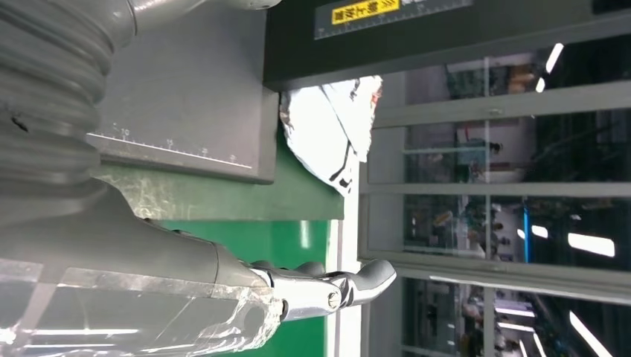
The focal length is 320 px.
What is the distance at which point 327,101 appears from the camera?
0.590m

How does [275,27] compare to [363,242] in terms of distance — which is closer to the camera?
[275,27]

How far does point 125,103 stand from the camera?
30.4cm

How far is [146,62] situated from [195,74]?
0.195 feet

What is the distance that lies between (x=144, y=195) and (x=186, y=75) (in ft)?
0.471

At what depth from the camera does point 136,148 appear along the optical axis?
1.033 ft

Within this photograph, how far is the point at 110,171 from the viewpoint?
32.3 cm

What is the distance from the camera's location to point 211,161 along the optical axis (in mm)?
396

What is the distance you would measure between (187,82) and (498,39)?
34.5 centimetres

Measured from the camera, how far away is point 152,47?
0.331m

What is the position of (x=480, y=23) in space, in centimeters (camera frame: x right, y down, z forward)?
(18.0, -17.5, 34.9)

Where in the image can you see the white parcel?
(335, 126)

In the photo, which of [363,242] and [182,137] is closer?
[182,137]

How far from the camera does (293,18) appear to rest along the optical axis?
0.465 metres

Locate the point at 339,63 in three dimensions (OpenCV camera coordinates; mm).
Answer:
(32, -158, 427)

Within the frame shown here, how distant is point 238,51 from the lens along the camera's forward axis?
0.439 meters

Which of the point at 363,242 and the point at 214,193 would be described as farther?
the point at 363,242

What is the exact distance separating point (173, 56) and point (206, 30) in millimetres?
67
